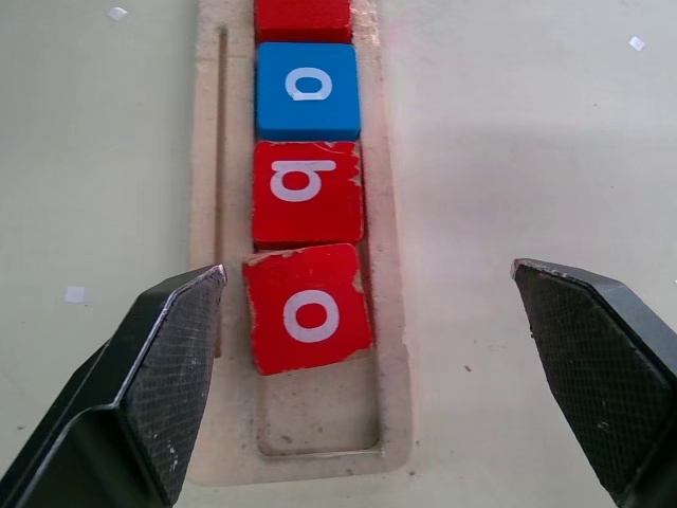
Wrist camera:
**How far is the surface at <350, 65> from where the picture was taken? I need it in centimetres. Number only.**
13.0

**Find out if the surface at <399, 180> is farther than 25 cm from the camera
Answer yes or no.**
No.

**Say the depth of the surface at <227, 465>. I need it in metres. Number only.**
0.102

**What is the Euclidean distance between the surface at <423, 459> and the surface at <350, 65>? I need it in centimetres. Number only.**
11.6

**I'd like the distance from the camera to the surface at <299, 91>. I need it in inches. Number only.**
4.9

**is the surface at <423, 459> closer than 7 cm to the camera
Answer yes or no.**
No.

